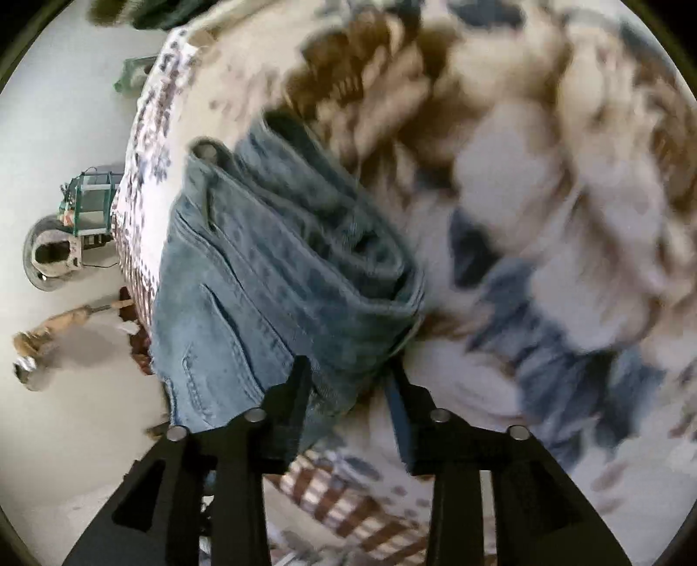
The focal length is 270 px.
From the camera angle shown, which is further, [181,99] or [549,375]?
[181,99]

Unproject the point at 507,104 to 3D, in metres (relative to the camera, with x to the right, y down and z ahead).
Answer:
(0.090, -0.107, 0.101)

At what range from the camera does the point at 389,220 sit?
0.152 metres

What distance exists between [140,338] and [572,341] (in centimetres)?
210.0

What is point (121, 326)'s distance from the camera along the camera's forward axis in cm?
148.5

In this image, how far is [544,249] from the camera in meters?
0.114

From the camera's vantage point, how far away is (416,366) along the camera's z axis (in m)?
0.166

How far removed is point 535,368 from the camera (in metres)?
0.126

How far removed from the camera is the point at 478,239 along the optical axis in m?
0.133

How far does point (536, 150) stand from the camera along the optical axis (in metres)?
0.100

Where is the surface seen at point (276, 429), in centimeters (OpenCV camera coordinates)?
(-2.2, 4.1, 7.4)

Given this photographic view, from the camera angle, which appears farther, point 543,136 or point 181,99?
point 181,99

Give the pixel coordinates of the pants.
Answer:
(270, 279)

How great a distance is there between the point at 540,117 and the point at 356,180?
0.405 feet

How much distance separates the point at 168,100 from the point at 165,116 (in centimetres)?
3.5

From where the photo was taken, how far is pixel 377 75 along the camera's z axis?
13.5 cm

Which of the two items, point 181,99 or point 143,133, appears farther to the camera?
point 143,133

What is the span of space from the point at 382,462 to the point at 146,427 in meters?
3.100
